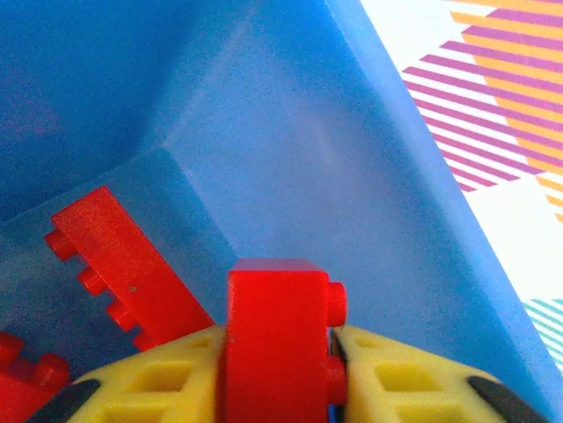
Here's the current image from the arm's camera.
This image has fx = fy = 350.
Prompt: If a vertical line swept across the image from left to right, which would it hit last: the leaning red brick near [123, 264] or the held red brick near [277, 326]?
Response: the held red brick

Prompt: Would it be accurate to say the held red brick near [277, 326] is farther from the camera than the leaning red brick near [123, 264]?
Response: no

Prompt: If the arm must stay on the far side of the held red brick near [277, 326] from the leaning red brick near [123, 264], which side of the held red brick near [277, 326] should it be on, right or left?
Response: right

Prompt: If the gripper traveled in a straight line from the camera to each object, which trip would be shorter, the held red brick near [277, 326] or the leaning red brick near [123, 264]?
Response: the held red brick

